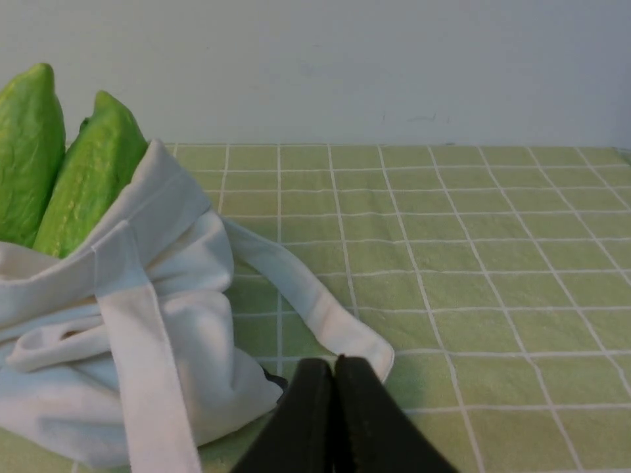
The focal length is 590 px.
closer to viewer the spot at <319, 383> vs the gourds at <50, 163> ... the spot at <319, 383>
the spot at <305, 48> or the spot at <478, 329> nearer camera ... the spot at <478, 329>
closer: the spot at <470, 217> or the spot at <355, 304> ... the spot at <355, 304>
direct distance the gourds at <50, 163>–the spot at <522, 90> ... 16.4 inches
estimated 3D distance, the spot at <509, 441> to the spot at <305, 48> ... 14.2 inches
the spot at <355, 304> distance from the spot at <470, 217> ... 5.9 inches
